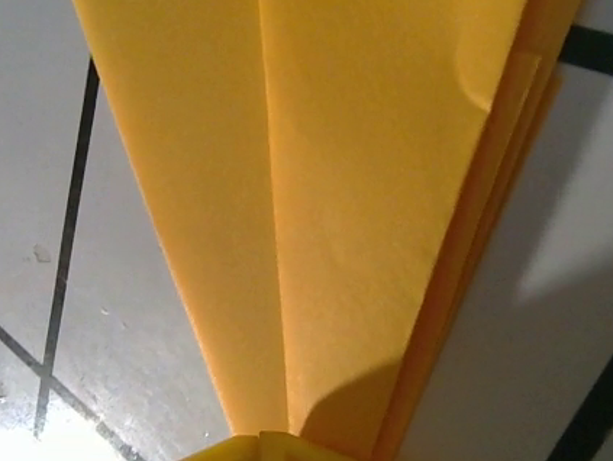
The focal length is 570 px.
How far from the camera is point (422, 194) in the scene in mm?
79

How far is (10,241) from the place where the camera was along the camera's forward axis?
133 mm

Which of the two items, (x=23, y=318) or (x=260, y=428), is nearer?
(x=260, y=428)

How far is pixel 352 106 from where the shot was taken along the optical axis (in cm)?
8.2

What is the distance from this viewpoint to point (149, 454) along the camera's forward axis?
0.12 m

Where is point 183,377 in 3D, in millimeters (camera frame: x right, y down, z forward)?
(-24, 29, 108)

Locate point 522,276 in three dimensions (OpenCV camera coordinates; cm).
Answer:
(2.7, 0.6, 7.4)

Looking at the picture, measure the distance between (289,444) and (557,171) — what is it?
51mm

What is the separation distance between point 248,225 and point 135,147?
0.096 feet

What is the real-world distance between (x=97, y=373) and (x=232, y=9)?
8.2 centimetres

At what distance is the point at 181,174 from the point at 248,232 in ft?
0.06

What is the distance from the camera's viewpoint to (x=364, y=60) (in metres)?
0.08

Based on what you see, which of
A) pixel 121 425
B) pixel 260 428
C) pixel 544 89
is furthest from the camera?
pixel 121 425

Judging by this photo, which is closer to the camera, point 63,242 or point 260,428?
point 260,428

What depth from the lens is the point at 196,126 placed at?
96 millimetres

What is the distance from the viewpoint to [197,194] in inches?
3.84

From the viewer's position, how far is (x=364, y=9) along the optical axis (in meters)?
0.08

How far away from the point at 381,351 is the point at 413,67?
4.0 cm

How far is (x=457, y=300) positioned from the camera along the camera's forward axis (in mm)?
79

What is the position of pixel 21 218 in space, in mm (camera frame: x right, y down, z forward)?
(-68, -3, 130)

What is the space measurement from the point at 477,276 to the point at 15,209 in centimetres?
10.7

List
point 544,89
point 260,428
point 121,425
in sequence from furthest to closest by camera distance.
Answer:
point 121,425
point 260,428
point 544,89

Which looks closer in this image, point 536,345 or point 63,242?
point 536,345
